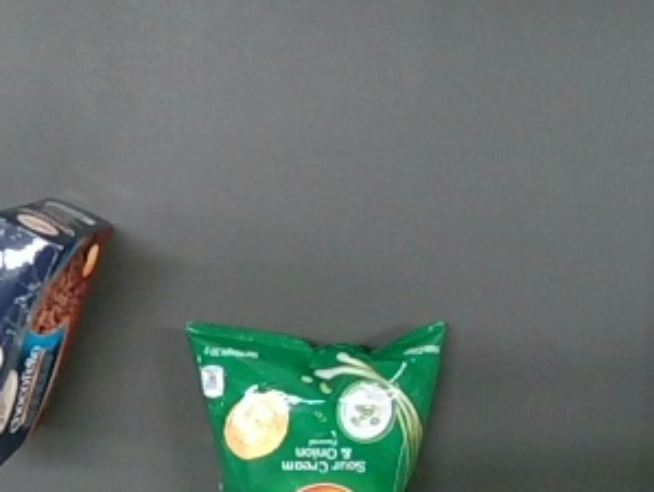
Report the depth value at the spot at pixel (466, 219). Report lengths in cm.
Approximately 56 cm.
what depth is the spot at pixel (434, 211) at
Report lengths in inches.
Roughly 22 in from the viewpoint.
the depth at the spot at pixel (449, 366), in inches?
Maybe 22 in.
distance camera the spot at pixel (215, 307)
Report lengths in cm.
Around 55 cm.
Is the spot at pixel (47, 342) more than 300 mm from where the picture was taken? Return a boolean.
true
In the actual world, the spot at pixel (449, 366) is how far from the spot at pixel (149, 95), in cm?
Somewhere around 26 cm.
